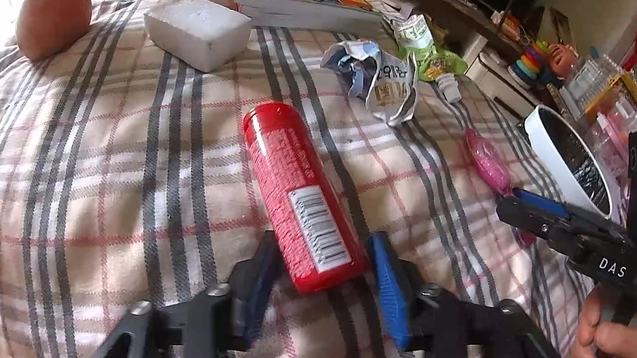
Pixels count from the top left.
Quick check: width of the red case at 322,250? Answer in centimetres. A rough figure will do.
Approximately 3 centimetres
How long would a straight line from the red case at 322,250 to the plaid blanket at 113,188 be? Answer in centimetres. A rough figure will do.
Approximately 11 centimetres
